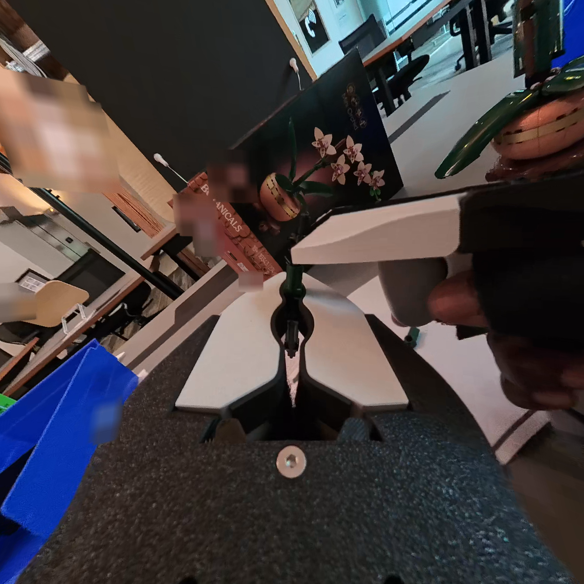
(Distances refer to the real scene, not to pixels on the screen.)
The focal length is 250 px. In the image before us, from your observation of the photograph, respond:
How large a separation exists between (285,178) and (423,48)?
19.428 feet

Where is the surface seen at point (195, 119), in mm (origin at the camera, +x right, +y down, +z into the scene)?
(-144, -257, 365)

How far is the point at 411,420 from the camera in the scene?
0.060 m

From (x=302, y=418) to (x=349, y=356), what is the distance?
0.157 meters

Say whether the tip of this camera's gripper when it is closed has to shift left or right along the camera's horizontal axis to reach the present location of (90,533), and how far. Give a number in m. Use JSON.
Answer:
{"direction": "left", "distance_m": 0.034}

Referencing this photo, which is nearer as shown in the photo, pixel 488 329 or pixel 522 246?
pixel 522 246

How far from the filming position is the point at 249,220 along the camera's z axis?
0.320 m

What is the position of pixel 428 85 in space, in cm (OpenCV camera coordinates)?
(181.5, -275.3, 325.9)

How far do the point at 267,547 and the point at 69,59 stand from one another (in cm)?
53.1

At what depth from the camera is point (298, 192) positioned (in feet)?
1.081

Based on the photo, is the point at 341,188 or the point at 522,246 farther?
the point at 341,188

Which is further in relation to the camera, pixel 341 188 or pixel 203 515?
pixel 341 188

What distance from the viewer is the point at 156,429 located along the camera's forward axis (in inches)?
2.34

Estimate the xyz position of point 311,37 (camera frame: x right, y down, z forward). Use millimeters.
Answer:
(324, -4266, 4109)

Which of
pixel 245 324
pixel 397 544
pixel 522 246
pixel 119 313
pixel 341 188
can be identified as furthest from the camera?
pixel 119 313

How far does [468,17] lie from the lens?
213.9cm

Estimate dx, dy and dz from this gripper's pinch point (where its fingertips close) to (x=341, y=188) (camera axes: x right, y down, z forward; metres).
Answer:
(0.070, -0.139, 0.206)

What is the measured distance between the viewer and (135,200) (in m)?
2.290

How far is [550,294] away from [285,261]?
0.313 metres

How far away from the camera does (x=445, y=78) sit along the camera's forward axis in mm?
2992

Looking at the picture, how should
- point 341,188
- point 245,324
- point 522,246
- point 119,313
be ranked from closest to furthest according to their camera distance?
point 522,246, point 245,324, point 341,188, point 119,313

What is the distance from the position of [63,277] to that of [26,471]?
285.4 cm

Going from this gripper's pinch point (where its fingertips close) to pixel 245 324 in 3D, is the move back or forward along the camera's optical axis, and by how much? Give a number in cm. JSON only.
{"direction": "back", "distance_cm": 5.3}

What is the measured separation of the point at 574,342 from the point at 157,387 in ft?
0.441

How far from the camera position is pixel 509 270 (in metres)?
0.066

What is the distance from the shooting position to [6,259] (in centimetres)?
353.7

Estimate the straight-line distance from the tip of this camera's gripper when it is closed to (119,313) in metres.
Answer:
1.925
